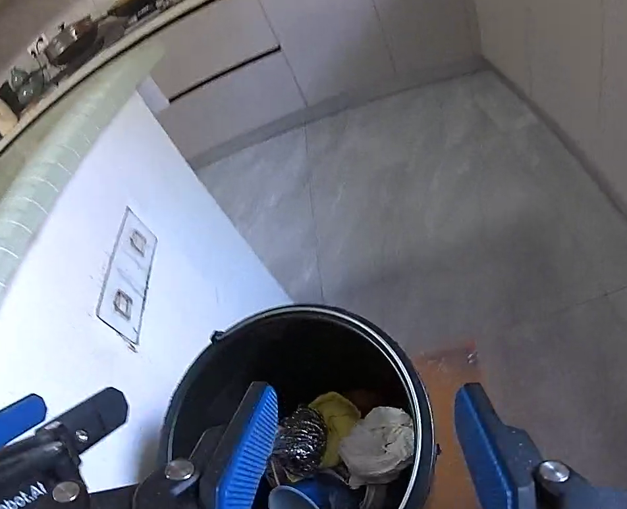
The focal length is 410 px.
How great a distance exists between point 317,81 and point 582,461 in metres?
1.72

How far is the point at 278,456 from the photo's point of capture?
0.35 meters

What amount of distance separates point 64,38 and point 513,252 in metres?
2.21

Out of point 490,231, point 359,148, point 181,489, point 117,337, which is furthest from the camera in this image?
point 359,148

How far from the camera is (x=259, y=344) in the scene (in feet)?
1.19

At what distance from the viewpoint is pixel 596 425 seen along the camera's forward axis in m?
0.68

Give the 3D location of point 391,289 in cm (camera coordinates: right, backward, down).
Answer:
(21.9, -112.4, 9.7)

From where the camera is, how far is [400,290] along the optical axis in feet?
3.65

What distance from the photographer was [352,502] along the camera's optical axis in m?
0.33

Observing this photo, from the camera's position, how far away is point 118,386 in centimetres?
43.4

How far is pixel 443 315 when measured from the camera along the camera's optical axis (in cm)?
100.8

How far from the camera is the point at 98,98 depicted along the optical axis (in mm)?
485

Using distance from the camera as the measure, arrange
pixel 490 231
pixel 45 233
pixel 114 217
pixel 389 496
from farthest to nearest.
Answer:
pixel 490 231 > pixel 114 217 > pixel 45 233 > pixel 389 496

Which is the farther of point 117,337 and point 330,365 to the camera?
point 117,337

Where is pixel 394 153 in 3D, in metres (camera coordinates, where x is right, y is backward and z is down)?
(0.300, -1.495, -0.389)

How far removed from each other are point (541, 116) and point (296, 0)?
41.51 inches

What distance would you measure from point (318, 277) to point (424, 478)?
3.390ft

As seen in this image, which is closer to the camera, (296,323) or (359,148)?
(296,323)

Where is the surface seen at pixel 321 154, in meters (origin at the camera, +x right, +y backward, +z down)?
(0.026, -1.669, -0.418)

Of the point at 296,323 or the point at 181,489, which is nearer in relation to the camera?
the point at 181,489

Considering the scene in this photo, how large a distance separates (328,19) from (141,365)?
1520mm

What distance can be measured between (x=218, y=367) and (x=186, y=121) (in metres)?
1.72

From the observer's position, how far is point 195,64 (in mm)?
1586
